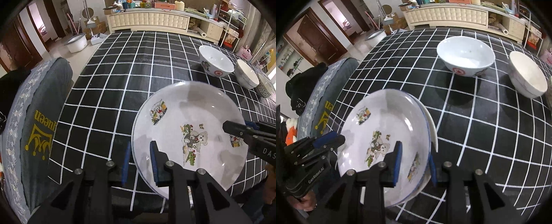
> what is distance between the bear-print plate @ (187,137) and the surface at (132,190)
0.123 m
> Which of the two, the bear-print plate @ (187,137) or the surface at (176,66), is further from the camera?
the surface at (176,66)
> dist the surface at (143,76) to the surface at (118,60)?
0.099 m
> Which would the camera see as farther away: the surface at (91,31) or the surface at (143,76)?
the surface at (91,31)
> In terms of distance from the camera, by what margin does the surface at (118,60) exceed the surface at (132,190)?
0.128 m
> From where this photo was taken, how far away is the surface at (219,173)?
0.110 m
> how far between the surface at (219,173) and the surface at (176,66)
0.262 m
> Camera distance of the surface at (73,67)?
0.981 m
